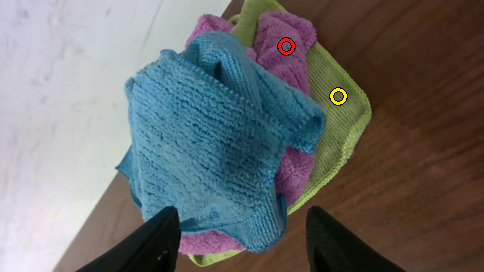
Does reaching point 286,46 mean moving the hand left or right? right
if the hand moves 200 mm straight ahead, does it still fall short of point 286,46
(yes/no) No
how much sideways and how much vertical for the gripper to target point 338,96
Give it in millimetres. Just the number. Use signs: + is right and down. [64, -28]
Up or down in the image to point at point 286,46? up
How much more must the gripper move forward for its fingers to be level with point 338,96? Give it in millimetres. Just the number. 85
